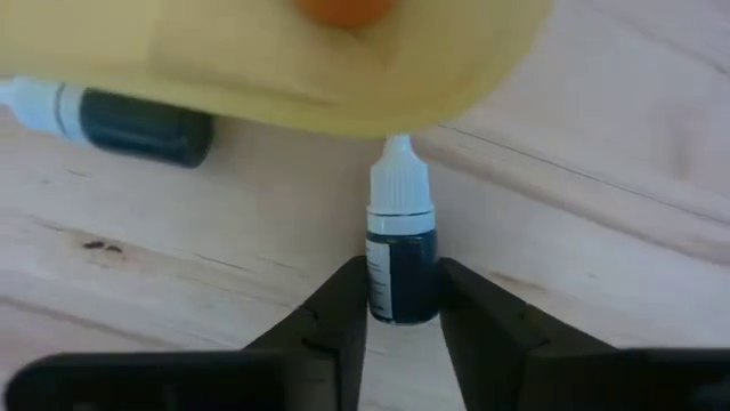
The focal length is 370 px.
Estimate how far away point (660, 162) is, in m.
0.101
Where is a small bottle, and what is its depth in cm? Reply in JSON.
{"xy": [402, 217], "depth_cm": 8.7}
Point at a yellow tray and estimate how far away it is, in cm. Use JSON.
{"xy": [229, 57], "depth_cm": 8.3}
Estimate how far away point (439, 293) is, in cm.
9.8
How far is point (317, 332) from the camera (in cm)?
6.4
